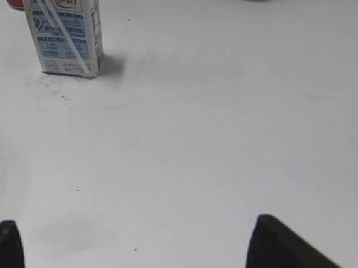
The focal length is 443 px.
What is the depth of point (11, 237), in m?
0.108
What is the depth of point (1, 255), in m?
0.101
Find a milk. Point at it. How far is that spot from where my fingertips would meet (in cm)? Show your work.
Where the fingertips would meet: pixel (137, 255), depth ~ 12.1 cm
Milk: pixel (62, 22), depth ~ 41.7 cm
Ahead = object depth - fingertip depth = 41.7 - 12.1 = 29.6 cm
Right of the fingertips ~ -7.2 cm
Down from the fingertips ~ -15.6 cm
Distance = sqrt(ahead**2 + right**2 + down**2) = sqrt(29.6**2 + (-7.2)**2 + (-15.6)**2) = 34.2 cm
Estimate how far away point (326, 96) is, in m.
0.450
